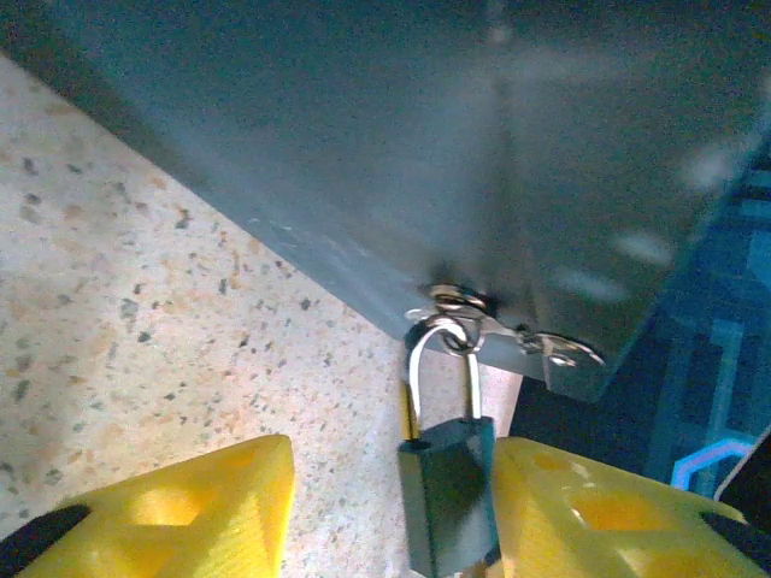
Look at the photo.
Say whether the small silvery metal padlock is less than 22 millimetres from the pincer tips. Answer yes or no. Yes
